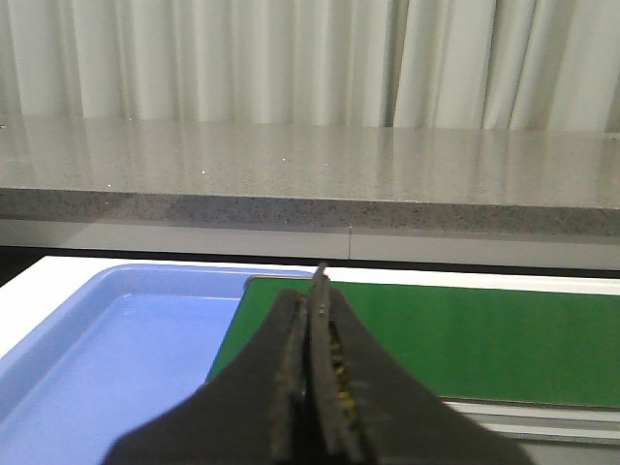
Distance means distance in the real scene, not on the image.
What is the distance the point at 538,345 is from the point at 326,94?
3.026 feet

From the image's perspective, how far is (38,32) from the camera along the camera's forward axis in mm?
1162

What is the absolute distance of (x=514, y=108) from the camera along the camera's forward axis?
3.841 feet

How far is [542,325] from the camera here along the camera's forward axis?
38.4 centimetres

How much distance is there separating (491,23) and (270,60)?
1.714ft

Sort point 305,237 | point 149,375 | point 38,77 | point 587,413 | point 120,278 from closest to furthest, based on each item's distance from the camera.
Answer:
point 587,413
point 149,375
point 120,278
point 305,237
point 38,77

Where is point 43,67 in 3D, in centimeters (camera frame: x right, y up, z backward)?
(-66.6, 35.7, -119.1)

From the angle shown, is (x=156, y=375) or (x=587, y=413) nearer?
(x=587, y=413)

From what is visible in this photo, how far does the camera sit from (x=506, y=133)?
1.132 meters

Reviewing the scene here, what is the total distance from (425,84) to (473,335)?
92.9 centimetres

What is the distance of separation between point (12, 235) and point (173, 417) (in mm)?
706

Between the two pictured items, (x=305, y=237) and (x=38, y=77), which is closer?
(x=305, y=237)

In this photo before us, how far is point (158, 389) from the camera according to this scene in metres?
0.398

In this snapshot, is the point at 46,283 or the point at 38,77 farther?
the point at 38,77

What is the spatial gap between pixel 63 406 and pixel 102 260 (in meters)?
0.287

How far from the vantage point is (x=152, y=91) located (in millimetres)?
1199

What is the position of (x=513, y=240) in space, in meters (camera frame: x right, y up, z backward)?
(0.260, -0.038, -0.612)

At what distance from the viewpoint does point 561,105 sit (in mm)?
1186

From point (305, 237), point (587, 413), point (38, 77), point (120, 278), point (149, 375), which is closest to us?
point (587, 413)

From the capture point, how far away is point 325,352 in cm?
9.0

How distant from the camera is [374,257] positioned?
642mm

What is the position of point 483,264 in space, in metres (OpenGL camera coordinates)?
(0.229, -0.071, -0.631)

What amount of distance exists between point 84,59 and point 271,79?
1.507ft
